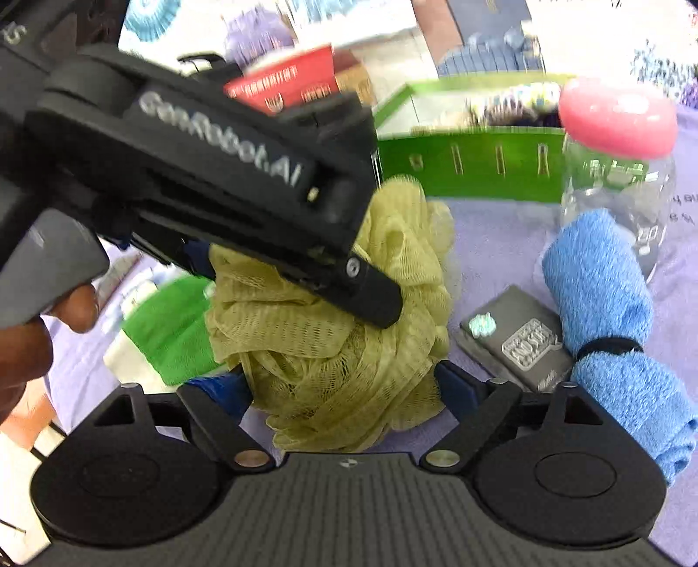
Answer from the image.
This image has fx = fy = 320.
how far away is pixel [385, 300] from the camera in this shot
(A) 4.3 centimetres (B) 6.8 centimetres (C) 10.8 centimetres (D) 17.2 centimetres
(C)
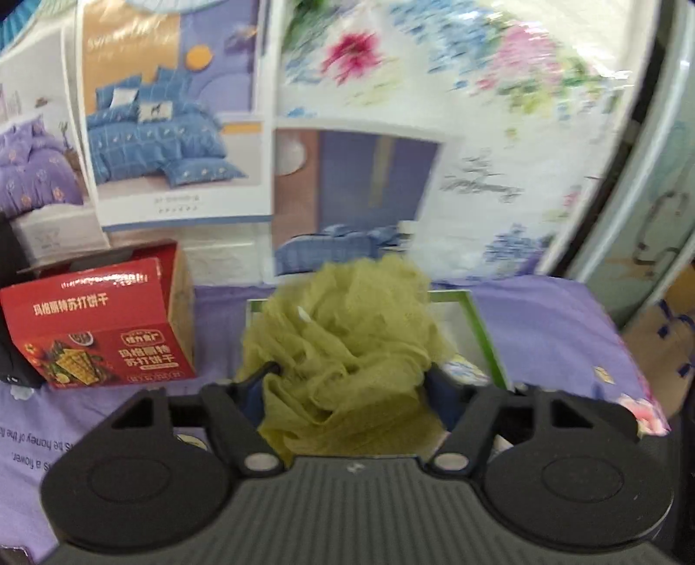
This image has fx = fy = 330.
how far away is pixel [233, 70] from the camera in this shot
(A) 13.5 centimetres (B) 8.1 centimetres (C) 22.4 centimetres
(C)
